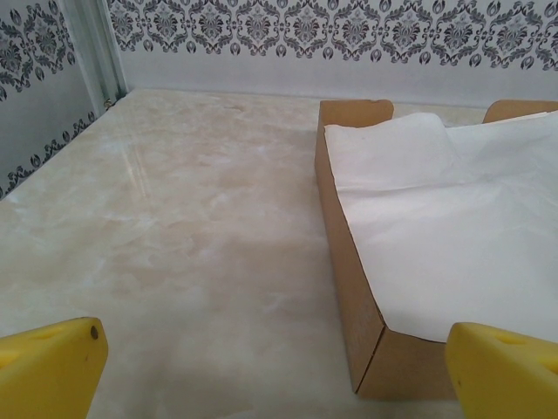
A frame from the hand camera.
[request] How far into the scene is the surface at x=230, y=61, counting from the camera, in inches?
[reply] 17.9
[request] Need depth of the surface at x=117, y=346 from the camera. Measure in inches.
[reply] 6.9
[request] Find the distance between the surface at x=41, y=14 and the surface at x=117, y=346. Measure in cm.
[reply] 39.5
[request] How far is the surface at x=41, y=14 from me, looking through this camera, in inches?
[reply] 14.9
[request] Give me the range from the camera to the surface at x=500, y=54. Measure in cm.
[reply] 40.6
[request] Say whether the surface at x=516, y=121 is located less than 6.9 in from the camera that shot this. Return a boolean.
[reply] false
